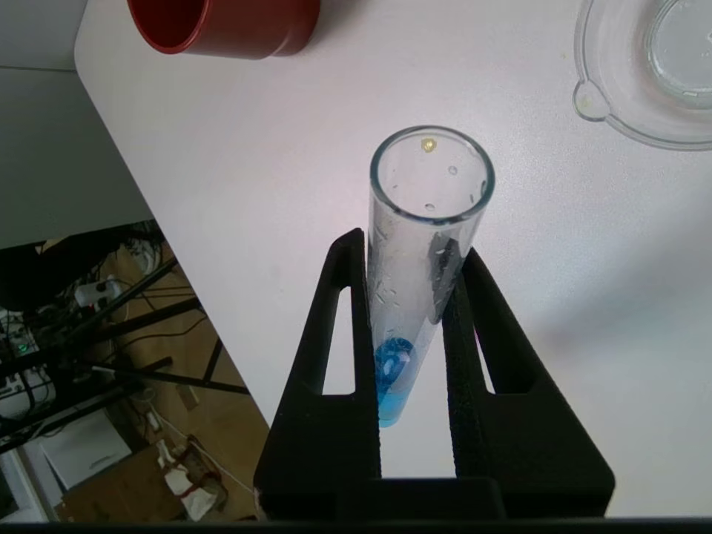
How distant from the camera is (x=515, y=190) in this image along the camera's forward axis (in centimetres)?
26.1

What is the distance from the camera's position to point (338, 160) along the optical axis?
13.02 inches

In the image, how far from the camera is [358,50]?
30.2 centimetres

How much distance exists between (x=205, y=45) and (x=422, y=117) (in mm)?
130

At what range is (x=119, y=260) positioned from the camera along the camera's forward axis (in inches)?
85.30

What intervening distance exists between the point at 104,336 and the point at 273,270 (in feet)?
3.76

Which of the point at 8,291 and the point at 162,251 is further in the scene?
the point at 162,251

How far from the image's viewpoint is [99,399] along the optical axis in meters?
2.38

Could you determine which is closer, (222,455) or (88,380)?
(222,455)

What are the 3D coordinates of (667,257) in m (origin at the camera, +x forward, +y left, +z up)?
(0.224, -0.149, 0.004)

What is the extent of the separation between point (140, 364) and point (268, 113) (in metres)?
2.29

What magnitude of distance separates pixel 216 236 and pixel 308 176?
0.425ft

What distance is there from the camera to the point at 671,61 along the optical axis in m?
0.21

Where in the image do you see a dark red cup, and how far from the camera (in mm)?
[226, 26], 256 mm

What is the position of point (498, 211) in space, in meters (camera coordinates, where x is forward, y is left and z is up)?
(0.270, -0.081, 0.032)

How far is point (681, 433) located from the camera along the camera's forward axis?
23.9cm

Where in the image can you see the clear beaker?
[709, 67]

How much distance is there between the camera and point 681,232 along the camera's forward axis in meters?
0.22

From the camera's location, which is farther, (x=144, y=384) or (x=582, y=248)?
(x=144, y=384)
